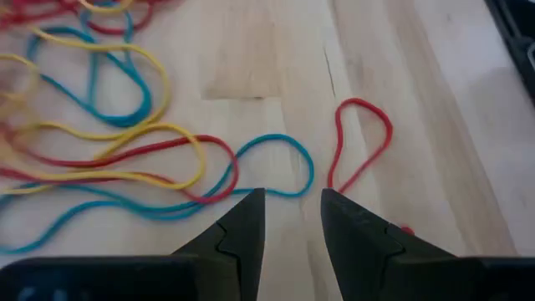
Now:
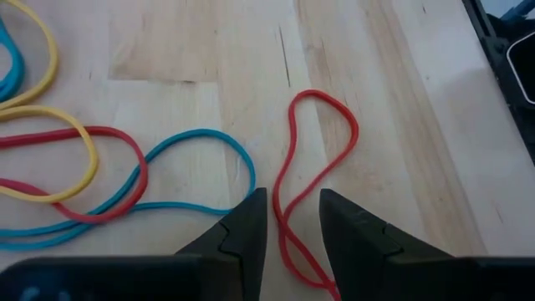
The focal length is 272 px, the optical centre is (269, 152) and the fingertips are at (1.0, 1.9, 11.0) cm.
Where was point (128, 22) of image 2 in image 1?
[211, 55]
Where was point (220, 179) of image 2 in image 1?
[287, 171]
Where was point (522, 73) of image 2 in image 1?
out of view
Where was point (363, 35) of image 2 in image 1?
[394, 47]
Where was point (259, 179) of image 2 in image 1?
[316, 170]
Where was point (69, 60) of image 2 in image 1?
[176, 87]
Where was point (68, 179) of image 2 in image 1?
[187, 172]
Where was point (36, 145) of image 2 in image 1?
[164, 149]
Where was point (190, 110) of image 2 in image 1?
[261, 120]
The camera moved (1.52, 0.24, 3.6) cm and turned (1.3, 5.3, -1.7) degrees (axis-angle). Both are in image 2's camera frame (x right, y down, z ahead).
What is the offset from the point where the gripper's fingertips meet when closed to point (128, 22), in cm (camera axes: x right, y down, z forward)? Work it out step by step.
Match in image 1: (211, 55)
Lens distortion: small
With the camera's turn undone = (211, 55) rotated by (-1.3, -5.3, 1.7) degrees = (188, 58)
Parallax in x = 188 - 128 = 60 px
Pixels from centre = 188 - 269 = -81 px
Depth = (focal length × move right - pixels from centre × move ahead) / parallax = (272 × 1.52 - (-81) × 3.6) / 60 = (413.44 - (-291.6)) / 60 = 705.04 / 60 = 11.8 cm
Right of the camera = (x - centre x) × depth / focal length = (128 - 269) × 11.8 / 272 = -6.1 cm
Down from the camera = (y - centre y) × depth / focal length = (22 - 152) × 11.8 / 272 = -5.6 cm
From the fingertips = (right, down, depth) - fingertips = (-6.1, -5.6, 11.8) - (1.0, 1.9, 11.0) = (-7.1, -7.5, 0.8) cm
Between the fingers? no
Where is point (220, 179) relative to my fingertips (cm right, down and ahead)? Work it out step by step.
Match in image 1: (287, 171)
Lens distortion: small
With the camera's turn undone = (287, 171) rotated by (-1.3, -5.3, 1.7) degrees = (261, 177)
Parallax in x = 261 - 220 = 41 px
Pixels from centre = 261 - 269 = -8 px
Depth = (focal length × move right - pixels from centre × move ahead) / parallax = (272 × 1.52 - (-8) × 3.6) / 41 = (413.44 - (-28.8)) / 41 = 442.24 / 41 = 10.8 cm
Right of the camera = (x - centre x) × depth / focal length = (220 - 269) × 10.8 / 272 = -1.9 cm
Down from the camera = (y - centre y) × depth / focal length = (179 - 152) × 10.8 / 272 = 1.1 cm
From the fingertips = (right, down, depth) - fingertips = (-1.9, 1.1, 10.8) - (1.0, 1.9, 11.0) = (-2.9, -0.8, -0.2) cm
Between the fingers? maybe
